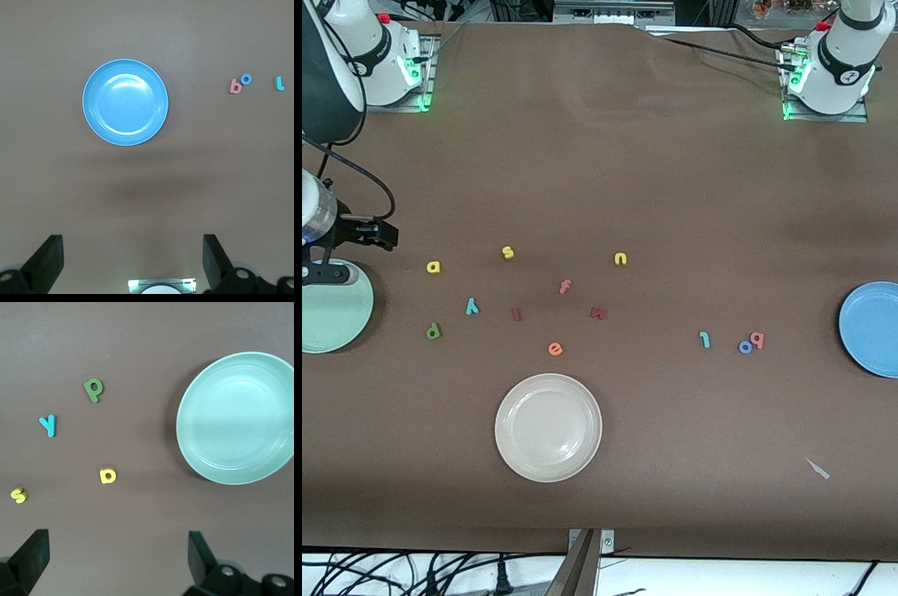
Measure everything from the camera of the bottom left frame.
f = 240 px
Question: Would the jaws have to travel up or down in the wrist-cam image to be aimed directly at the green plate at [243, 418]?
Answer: Up.

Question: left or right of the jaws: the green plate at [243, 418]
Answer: Right.

